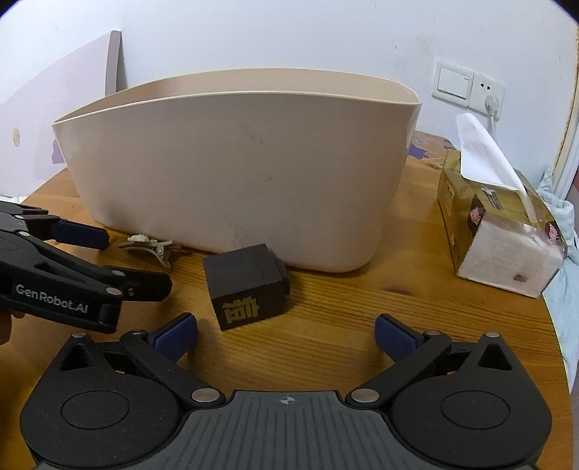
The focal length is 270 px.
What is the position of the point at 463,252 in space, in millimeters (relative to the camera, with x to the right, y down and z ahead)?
(132, -1, 173)

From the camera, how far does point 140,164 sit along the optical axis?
0.140m

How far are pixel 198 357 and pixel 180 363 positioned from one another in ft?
0.037

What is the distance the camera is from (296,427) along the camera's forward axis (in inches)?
1.86

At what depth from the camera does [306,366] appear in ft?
0.448

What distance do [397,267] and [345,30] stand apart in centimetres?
50.8

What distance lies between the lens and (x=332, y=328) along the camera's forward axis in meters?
0.155

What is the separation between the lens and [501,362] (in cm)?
6.3

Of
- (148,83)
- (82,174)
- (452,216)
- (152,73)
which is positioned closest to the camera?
(82,174)

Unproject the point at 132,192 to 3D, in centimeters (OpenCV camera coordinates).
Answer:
(-10.7, -4.3, 16.1)

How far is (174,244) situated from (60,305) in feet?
0.377

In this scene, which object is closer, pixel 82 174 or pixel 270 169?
pixel 270 169

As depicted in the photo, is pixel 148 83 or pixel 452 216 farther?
pixel 148 83

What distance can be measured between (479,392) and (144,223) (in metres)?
0.214

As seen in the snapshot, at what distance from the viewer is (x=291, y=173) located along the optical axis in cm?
12.6

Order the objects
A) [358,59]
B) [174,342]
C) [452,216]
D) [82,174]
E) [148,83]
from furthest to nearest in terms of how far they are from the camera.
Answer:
[358,59]
[148,83]
[452,216]
[82,174]
[174,342]

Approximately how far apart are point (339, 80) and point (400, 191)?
0.468 ft

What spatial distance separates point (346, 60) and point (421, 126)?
0.214 m

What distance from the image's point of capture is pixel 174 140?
0.123m

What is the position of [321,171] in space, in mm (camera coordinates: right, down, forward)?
(16, -39, 122)

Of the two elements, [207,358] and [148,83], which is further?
[148,83]

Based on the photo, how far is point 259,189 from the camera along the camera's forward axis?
0.449ft

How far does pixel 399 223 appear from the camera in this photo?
0.769ft
